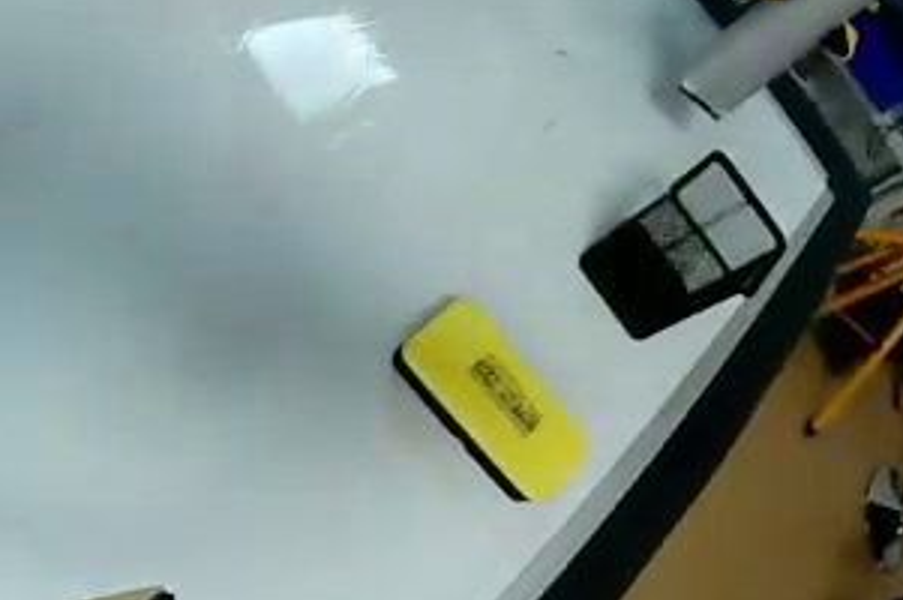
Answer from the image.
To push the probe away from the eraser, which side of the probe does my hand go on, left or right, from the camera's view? left
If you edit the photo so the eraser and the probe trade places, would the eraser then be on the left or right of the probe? right
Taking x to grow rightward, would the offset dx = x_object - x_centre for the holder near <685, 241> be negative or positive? positive
